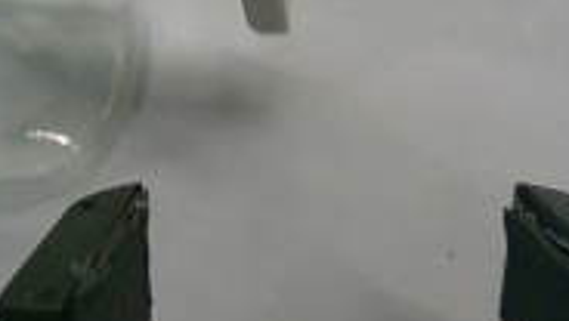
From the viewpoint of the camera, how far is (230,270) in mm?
134

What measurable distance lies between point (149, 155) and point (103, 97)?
0.077 ft

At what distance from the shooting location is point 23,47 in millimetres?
179

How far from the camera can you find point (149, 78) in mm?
168

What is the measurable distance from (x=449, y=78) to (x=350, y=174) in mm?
37

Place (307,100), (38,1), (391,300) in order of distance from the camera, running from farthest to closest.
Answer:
(38,1) → (307,100) → (391,300)

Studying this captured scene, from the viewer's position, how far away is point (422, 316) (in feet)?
0.413

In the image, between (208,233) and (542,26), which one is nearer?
(208,233)

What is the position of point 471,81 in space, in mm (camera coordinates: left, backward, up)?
(-44, -161, 18)

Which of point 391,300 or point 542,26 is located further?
point 542,26

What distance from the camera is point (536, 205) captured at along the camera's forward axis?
92 millimetres

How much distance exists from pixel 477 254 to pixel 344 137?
4.0 cm

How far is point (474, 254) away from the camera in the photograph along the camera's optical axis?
133mm

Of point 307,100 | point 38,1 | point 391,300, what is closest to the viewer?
point 391,300

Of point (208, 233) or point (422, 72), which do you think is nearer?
point (208, 233)

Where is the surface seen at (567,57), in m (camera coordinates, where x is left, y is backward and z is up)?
(-0.068, -0.164, 0.025)

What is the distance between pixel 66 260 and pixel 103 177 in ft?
0.261

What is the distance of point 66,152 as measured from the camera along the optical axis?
156 mm

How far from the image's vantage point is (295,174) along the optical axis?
0.484 feet

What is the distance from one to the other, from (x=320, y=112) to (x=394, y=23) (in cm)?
3.5

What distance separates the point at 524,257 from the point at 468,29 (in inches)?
3.73

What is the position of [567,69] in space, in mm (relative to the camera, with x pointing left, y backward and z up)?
(-67, -161, 21)

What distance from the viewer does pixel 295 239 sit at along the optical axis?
0.138 m
